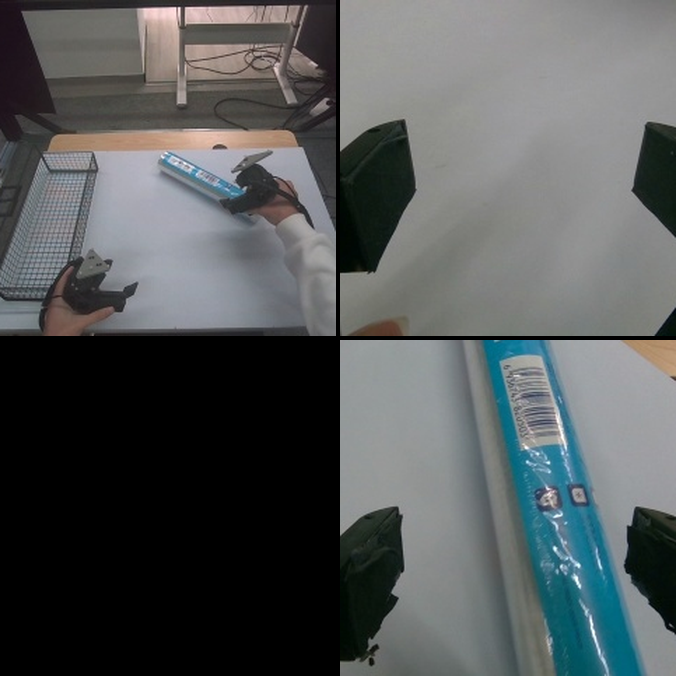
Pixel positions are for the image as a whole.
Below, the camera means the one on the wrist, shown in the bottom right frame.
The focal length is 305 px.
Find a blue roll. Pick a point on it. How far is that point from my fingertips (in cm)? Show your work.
Where the fingertips would meet: at (513, 531), depth ~ 11.2 cm
Blue roll: at (556, 514), depth ~ 14.6 cm
Forward = object depth - fingertip depth = 14.6 - 11.2 = 3.4 cm
Right of the fingertips ~ 2.3 cm
Down from the fingertips ~ -0.6 cm
Straight-line distance = sqrt(forward**2 + right**2 + down**2) = sqrt(3.4**2 + 2.3**2 + (-0.6)**2) = 4.1 cm
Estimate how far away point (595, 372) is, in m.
0.256
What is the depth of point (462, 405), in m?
0.230
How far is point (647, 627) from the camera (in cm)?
18.5
